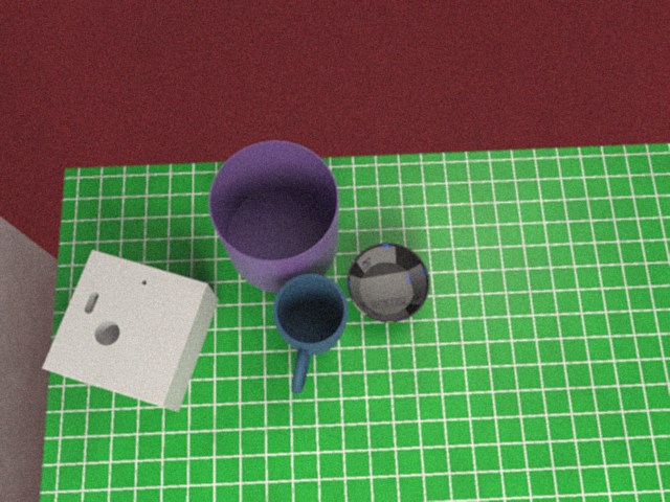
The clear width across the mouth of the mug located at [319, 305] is 6.4 cm.
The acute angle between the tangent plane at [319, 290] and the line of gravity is 4°.
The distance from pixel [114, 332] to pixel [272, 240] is 19.1 cm.
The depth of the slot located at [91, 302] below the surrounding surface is 1.3 cm.
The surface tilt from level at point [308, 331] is 0°.
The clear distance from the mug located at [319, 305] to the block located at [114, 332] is 7.1 cm.
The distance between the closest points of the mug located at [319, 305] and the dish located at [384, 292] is 1.3 cm.
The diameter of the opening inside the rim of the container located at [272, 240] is 12.0 cm.
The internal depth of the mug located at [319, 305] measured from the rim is 7.7 cm.
